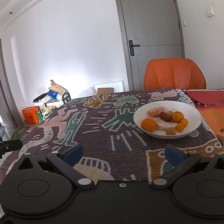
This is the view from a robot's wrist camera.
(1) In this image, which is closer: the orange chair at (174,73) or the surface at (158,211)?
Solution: That would be the surface at (158,211).
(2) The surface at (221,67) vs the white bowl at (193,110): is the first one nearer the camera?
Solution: no
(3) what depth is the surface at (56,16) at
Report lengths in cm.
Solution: I'd say 154.3 cm.
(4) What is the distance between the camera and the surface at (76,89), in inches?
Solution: Looks like 81.3 in.
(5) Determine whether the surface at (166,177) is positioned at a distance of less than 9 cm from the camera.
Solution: yes
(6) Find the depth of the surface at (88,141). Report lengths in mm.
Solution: Maybe 370 mm.
